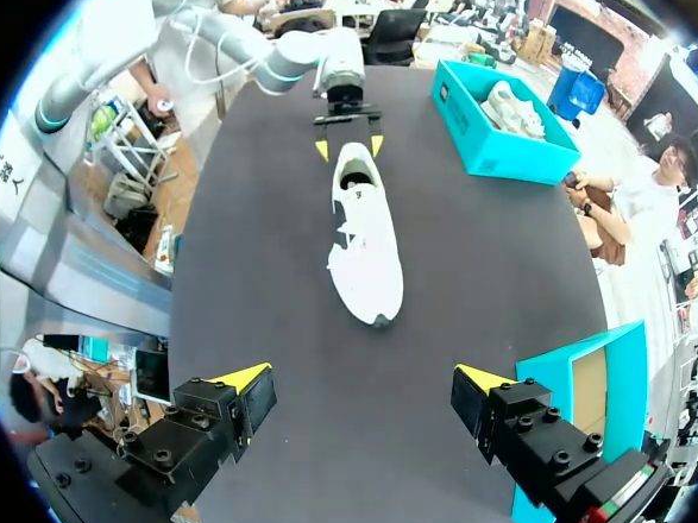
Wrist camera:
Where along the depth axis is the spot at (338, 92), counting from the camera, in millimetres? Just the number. 390
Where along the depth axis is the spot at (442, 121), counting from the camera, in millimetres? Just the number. 575
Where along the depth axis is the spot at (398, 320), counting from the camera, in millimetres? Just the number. 386
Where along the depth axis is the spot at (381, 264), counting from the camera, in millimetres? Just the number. 351
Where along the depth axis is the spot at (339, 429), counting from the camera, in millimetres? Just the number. 323
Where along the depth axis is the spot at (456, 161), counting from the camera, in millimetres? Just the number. 515
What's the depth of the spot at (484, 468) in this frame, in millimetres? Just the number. 272
